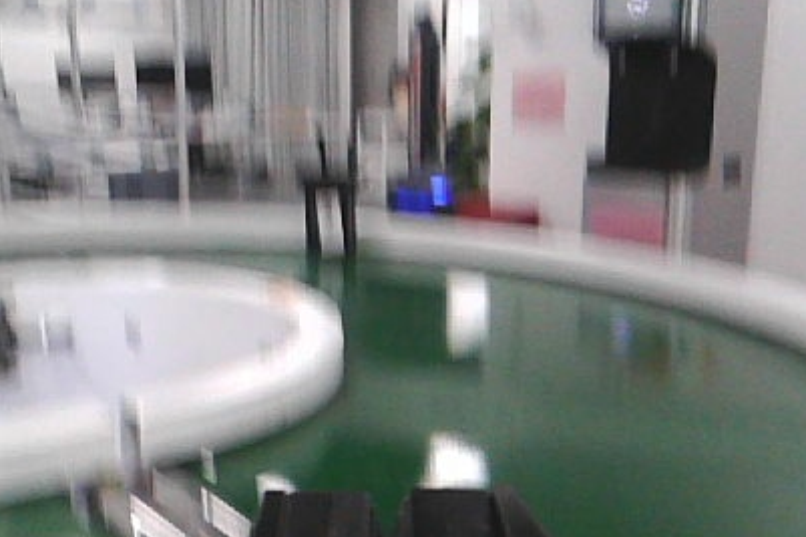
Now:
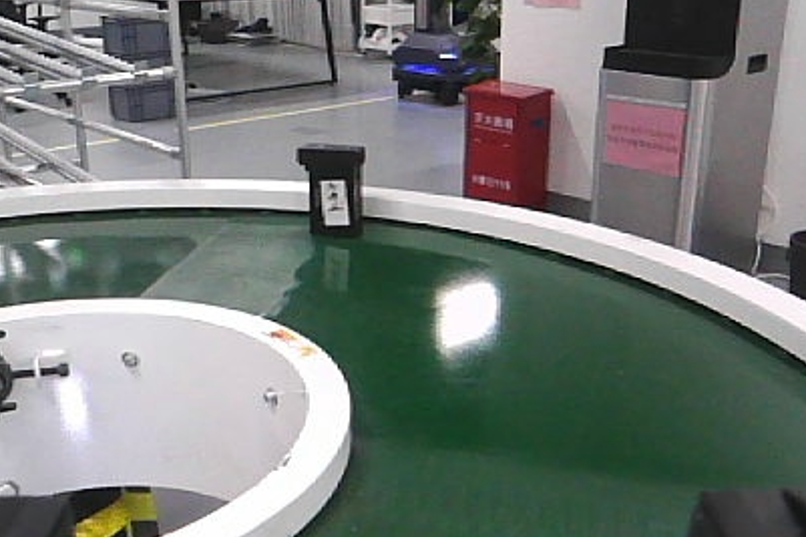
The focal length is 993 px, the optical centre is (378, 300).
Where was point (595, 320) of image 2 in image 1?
[578, 309]
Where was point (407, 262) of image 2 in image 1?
[399, 275]
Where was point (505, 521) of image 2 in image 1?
[491, 419]
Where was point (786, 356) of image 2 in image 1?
[757, 329]
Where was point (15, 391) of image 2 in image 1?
[22, 362]
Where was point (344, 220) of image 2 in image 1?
[340, 245]
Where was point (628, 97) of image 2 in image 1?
[611, 202]
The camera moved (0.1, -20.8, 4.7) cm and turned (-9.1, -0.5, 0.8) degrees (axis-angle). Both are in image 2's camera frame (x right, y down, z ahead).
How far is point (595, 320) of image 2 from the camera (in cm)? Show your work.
In image 1: (578, 309)
Lens distortion: small
Without the rotation = (578, 309) rotated by (9.1, 0.5, -0.8) degrees = (588, 147)
Parallax in y = 147 - 320 = -173 px
Pixels from centre = 147 - 300 = -153 px
Depth = (focal length · move down - pixels from centre · move ahead) / parallax = (993 · (-20.8) - (-153) · 4.7) / (-173) = (-20654.4 - (-719.1)) / (-173) = -19935.3 / (-173) = 115.2 cm
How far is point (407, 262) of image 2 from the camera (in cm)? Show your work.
In image 1: (399, 275)
Lens distortion: small
Without the rotation = (399, 275) rotated by (9.1, 0.5, -0.8) degrees = (407, 115)
Parallax in y = 115 - 262 = -147 px
Pixels from centre = 115 - 300 = -185 px
Depth = (focal length · move down - pixels from centre · move ahead) / parallax = (993 · (-20.8) - (-185) · 4.7) / (-147) = (-20654.4 - (-869.5)) / (-147) = -19784.9 / (-147) = 134.6 cm
